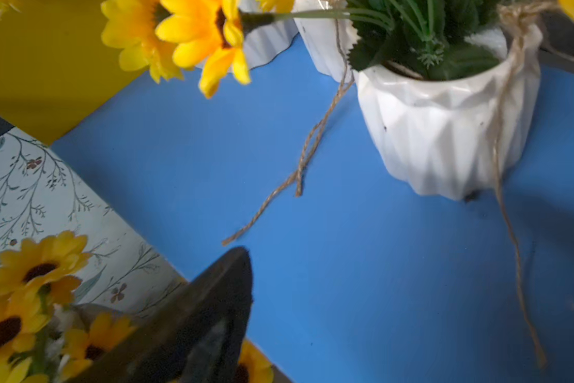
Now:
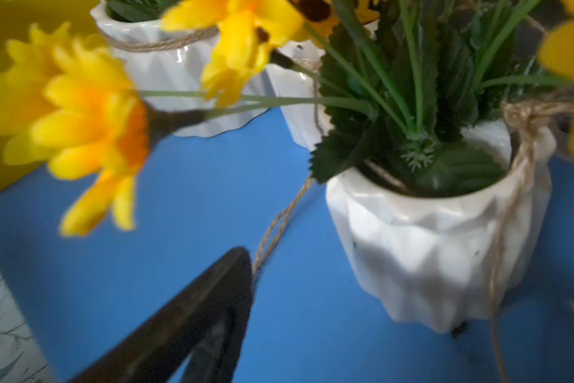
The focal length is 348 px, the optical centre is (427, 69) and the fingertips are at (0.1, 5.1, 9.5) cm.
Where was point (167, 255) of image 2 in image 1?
[227, 164]
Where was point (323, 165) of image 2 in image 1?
[357, 61]
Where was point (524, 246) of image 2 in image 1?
[519, 122]
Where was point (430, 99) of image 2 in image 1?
[438, 7]
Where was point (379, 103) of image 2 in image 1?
[398, 11]
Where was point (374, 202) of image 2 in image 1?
[400, 88]
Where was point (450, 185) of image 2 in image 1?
[458, 74]
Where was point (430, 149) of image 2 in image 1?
[440, 50]
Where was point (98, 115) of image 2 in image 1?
[201, 19]
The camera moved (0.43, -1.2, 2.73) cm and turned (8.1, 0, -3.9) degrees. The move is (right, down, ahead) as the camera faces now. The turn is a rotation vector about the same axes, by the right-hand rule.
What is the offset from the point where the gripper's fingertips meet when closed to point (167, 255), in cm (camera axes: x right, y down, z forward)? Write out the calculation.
Match in image 1: (227, 164)
Lens distortion: small, but non-square pixels can throw off triangulation
Depth ≈ 17.4 cm
Right of the camera ≈ -13.0 cm
Down from the camera ≈ 8.7 cm
Offset = (right, down, depth) − fingertips = (-13.0, 8.7, 17.4) − (0.1, 5.1, 9.5) = (-13.1, 3.6, 7.9) cm
Between the fingers? no
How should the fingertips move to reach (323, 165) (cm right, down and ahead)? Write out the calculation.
Match in image 1: (357, 61)
Lens distortion: small, but non-square pixels can throw off triangulation
Depth ≈ 10.6 cm
Right of the camera ≈ -3.2 cm
Down from the camera ≈ 2.7 cm
Offset = (right, down, depth) − fingertips = (-3.2, 2.7, 10.6) − (0.1, 5.1, 9.5) = (-3.3, -2.4, 1.1) cm
Between the fingers? no
